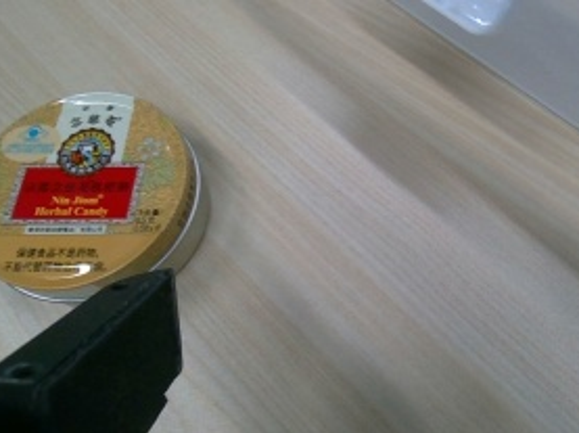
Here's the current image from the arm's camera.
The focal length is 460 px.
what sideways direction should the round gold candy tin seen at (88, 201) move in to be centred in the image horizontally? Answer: right
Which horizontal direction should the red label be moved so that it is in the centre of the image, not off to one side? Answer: right
